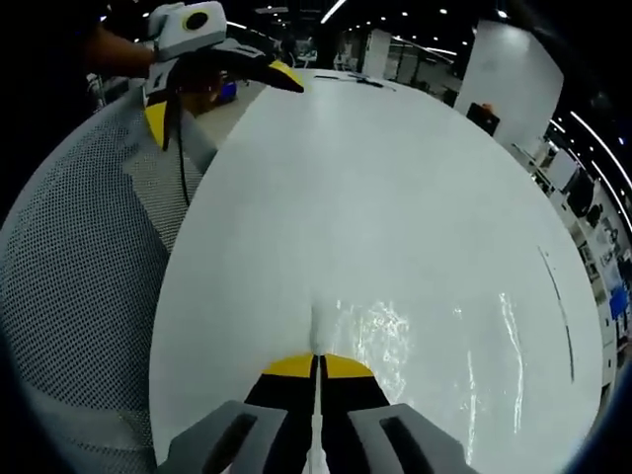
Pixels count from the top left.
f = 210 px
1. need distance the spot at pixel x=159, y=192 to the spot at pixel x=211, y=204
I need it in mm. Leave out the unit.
88
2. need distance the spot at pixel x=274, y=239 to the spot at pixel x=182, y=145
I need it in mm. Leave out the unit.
225
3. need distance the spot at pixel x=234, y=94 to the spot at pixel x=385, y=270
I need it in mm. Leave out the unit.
4115
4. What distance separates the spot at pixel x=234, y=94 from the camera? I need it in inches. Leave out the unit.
108.4
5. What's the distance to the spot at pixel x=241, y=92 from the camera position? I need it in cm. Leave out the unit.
322.5
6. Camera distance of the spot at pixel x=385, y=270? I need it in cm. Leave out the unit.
17.6
